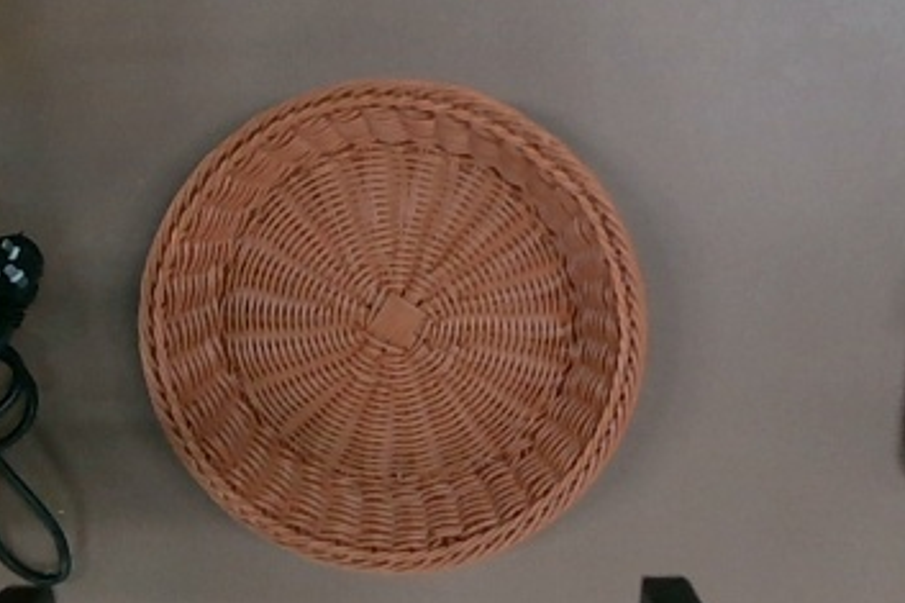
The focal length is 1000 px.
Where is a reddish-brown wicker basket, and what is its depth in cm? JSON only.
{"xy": [390, 309], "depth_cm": 61.5}
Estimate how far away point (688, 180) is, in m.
0.620
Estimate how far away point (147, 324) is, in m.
0.574
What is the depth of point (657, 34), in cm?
60.4
